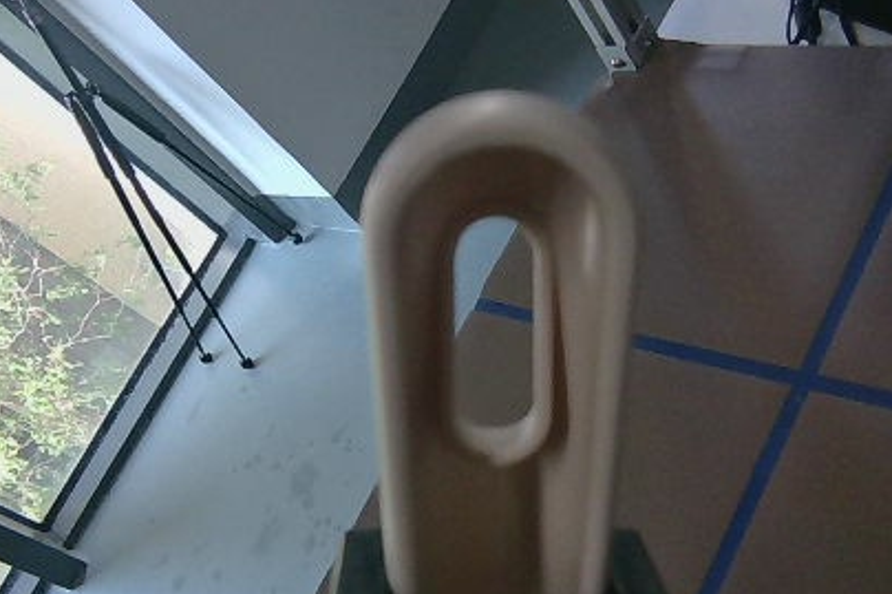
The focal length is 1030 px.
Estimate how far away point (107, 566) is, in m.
1.989
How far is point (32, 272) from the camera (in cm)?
197.5
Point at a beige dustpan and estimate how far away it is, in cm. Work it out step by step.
Location: (497, 513)
Edges: (380, 476), (612, 476)
Size in the image = 612 - 380 = 232 px
True size ≈ 2.9 cm
Depth = focal length × true size / size in the image = 1030 × 2.9 / 232 = 12.9 cm
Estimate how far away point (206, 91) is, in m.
1.808
